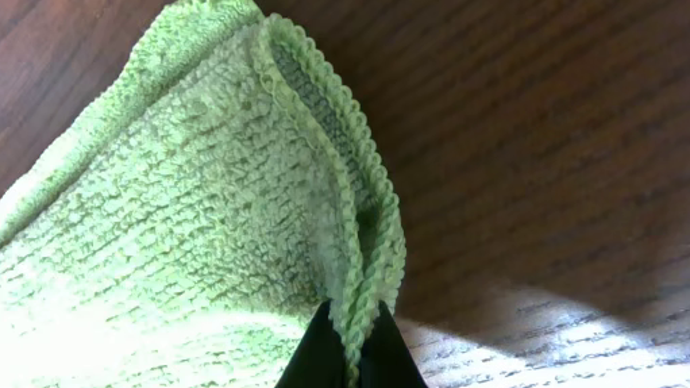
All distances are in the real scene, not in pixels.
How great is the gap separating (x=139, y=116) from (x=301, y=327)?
0.064m

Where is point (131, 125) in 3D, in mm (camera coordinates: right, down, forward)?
(-53, -17, 108)

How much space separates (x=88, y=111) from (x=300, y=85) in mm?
64

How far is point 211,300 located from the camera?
11.0 cm

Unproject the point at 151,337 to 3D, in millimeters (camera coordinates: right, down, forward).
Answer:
(-54, 40, 125)

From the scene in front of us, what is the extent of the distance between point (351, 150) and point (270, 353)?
0.058 metres

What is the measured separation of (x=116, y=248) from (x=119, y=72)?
0.154 feet

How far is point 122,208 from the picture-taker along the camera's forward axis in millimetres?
114

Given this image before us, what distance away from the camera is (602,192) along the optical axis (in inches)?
3.00

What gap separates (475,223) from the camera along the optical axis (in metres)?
0.087

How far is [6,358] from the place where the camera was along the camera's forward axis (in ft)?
0.518

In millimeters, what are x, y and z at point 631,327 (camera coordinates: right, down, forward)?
(53, 25, 81)

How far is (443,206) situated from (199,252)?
60mm

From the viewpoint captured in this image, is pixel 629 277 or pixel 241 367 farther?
pixel 241 367

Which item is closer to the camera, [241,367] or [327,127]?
[327,127]

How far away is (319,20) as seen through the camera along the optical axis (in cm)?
8.8

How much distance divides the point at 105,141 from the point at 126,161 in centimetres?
1.0

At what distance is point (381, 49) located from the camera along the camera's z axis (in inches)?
3.32

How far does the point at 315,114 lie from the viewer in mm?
89

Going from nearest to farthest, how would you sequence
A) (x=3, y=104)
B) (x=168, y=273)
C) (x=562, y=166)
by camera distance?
(x=562, y=166) → (x=168, y=273) → (x=3, y=104)

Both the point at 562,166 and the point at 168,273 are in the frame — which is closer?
the point at 562,166

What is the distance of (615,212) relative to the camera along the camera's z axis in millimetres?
76

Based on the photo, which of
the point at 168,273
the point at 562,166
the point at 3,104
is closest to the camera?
the point at 562,166
